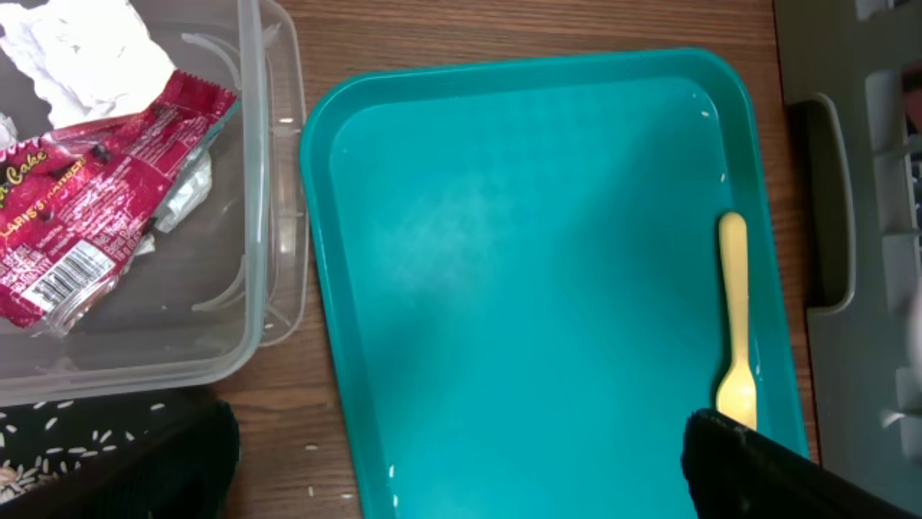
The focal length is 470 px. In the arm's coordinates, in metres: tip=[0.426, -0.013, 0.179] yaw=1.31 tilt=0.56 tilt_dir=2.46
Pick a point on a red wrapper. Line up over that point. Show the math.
Red wrapper: pixel (88, 178)
Spot straight below the gripper: (383, 332)
Offset right in the picture ≈ -0.131 m
Offset up in the picture ≈ 0.073 m
Picture right, in the arm's axes = (cos(yaw), sin(yaw)) = (cos(1.31), sin(1.31)) = (0.258, 0.966)
Picture up, in the arm's axes = (-sin(yaw), cos(yaw)) = (-0.966, 0.258)
Move = offset right · picture right + offset up · picture up = -0.131 · (0.258, 0.966) + 0.073 · (-0.966, 0.258) = (-0.104, -0.108) m
New position = tip + move = (0.426, -0.013) + (-0.104, -0.108) = (0.322, -0.121) m
Length of the move = √((-0.104)² + (-0.108)²) = 0.150 m
Lined up to begin with (within 0.02 m)? 0.150 ≥ 0.02, so no
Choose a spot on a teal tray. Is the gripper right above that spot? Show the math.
Teal tray: pixel (523, 185)
Spot straight below the gripper: (383, 332)
Offset right in the picture ≈ 0.085 m
Offset up in the picture ≈ 0.091 m
Picture right, in the arm's axes = (cos(yaw), sin(yaw)) = (cos(1.31), sin(1.31)) = (0.258, 0.966)
Picture up, in the arm's axes = (-sin(yaw), cos(yaw)) = (-0.966, 0.258)
Move = offset right · picture right + offset up · picture up = 0.085 · (0.258, 0.966) + 0.091 · (-0.966, 0.258) = (-0.066, 0.106) m
New position = tip + move = (0.426, -0.013) + (-0.066, 0.106) = (0.360, 0.093) m
Length of the move = √((-0.066)² + 0.106²) = 0.125 m
Lined up (within 0.02 m)? 0.125 ≥ 0.02, so no
